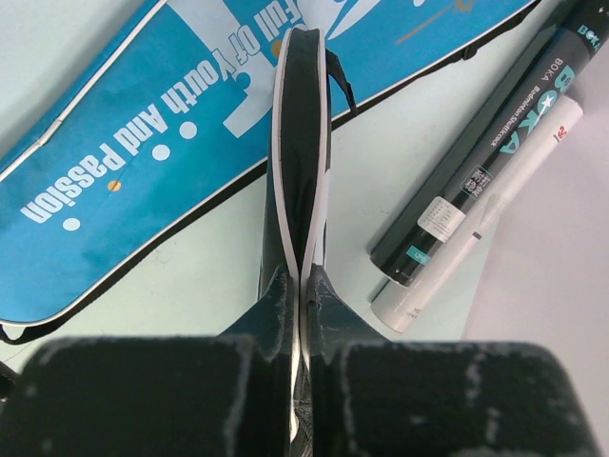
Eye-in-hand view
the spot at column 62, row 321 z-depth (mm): 321
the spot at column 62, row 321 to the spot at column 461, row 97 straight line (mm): 477
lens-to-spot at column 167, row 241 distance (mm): 339
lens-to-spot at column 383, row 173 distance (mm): 443
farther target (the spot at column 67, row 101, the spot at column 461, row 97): spot at column 461, row 97
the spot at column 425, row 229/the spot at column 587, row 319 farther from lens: spot at column 587, row 319
